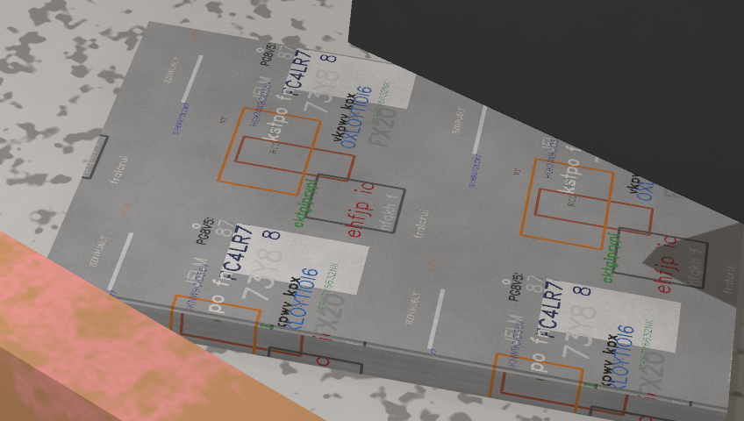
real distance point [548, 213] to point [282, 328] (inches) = 4.0
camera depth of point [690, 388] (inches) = 28.3
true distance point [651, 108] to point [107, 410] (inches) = 10.2
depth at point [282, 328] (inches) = 28.5
